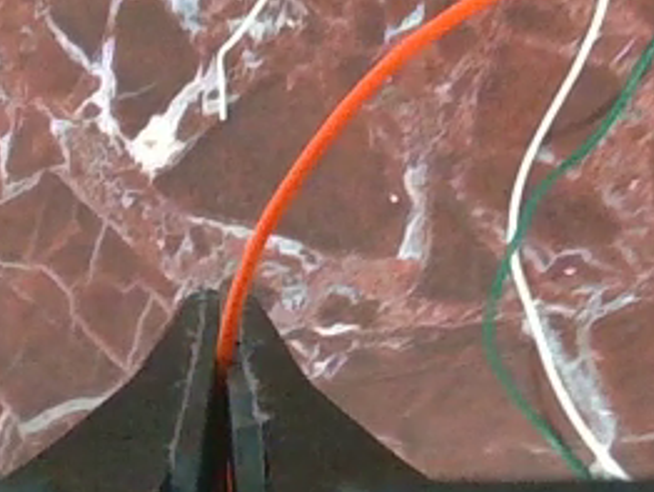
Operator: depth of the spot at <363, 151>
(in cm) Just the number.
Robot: 30
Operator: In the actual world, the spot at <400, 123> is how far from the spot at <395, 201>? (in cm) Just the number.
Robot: 2
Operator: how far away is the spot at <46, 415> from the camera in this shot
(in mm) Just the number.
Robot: 392
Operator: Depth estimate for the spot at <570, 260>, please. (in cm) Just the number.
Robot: 27
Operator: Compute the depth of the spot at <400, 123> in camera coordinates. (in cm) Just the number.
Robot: 29
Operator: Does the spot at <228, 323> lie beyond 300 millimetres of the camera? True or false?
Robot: false
